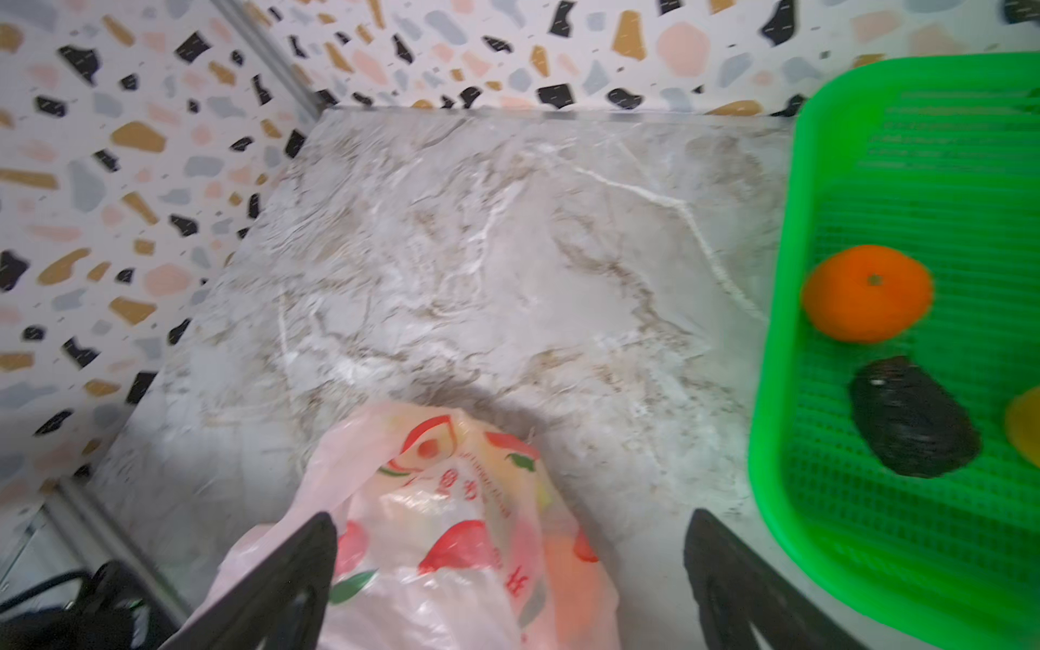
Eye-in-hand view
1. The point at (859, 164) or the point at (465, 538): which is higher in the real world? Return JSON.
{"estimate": "point at (465, 538)"}
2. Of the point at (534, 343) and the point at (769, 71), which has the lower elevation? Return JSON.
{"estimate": "point at (534, 343)"}
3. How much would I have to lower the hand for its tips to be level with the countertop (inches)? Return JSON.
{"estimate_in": 10.4}
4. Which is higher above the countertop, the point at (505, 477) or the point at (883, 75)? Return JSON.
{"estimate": "point at (883, 75)"}
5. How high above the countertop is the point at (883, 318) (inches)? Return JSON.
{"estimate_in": 1.9}
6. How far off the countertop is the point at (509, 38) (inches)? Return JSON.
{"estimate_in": 3.2}
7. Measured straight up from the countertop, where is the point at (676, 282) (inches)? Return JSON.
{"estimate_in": 0.0}
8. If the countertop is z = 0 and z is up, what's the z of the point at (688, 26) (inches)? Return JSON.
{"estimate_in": 3.2}
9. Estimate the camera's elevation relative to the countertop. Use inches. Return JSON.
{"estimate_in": 14.4}
